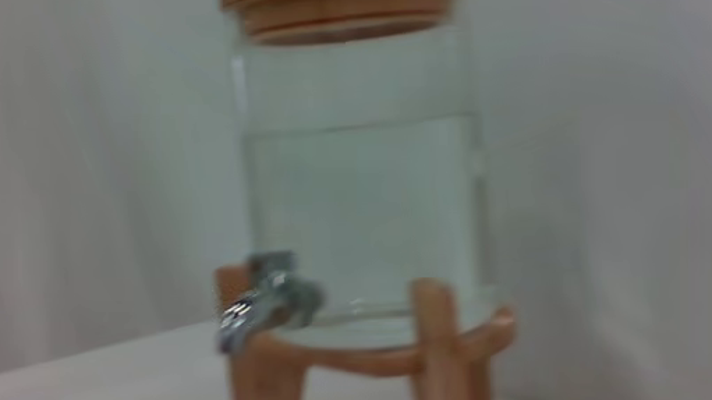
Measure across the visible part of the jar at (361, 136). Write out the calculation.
Actual size ~ 14.5 cm
Edges: (243, 147), (479, 127)
Size in pixels = sqrt((479 - 243)**2 + (147 - 127)**2) = 237 px
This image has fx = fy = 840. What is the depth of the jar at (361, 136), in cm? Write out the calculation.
Distance = focal length * actual size / size in pixels = 840 * 14.5 / 237 = 51.4 cm
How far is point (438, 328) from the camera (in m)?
0.45
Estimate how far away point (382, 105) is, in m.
0.48
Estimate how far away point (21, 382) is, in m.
0.90
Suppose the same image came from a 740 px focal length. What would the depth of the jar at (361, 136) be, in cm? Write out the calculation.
Distance = focal length * actual size / size in pixels = 740 * 14.5 / 237 = 45.3 cm
